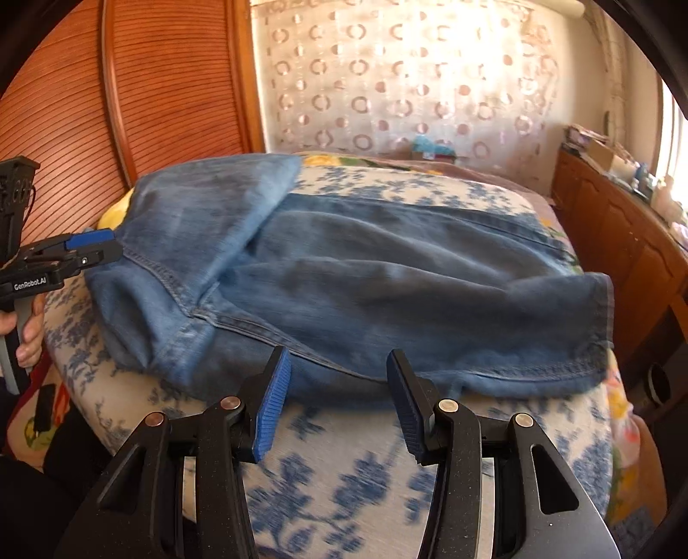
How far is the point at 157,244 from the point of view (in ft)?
0.65

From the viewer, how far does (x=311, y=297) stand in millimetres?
191

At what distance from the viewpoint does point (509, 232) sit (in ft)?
0.71

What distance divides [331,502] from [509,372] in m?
0.12

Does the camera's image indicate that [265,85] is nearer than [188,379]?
No

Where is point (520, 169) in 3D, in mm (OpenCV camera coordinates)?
(1401, -879, 1514)

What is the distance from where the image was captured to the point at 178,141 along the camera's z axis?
0.81 metres

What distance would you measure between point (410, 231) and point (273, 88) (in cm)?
229.1

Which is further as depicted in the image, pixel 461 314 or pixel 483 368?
pixel 461 314

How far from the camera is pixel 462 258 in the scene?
20.2cm

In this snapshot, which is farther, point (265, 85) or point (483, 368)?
point (265, 85)

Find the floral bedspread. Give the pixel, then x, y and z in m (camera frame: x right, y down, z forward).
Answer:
(344, 482), at (0.004, 0.099, 0.107)

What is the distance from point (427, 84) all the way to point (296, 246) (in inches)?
77.46

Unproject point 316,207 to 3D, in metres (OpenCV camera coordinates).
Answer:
(-0.021, -0.083, 0.271)

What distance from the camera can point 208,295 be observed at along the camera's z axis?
0.562 feet

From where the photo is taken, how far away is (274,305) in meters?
0.19

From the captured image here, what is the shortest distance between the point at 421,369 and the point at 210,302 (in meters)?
0.14

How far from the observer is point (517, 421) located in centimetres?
6.0
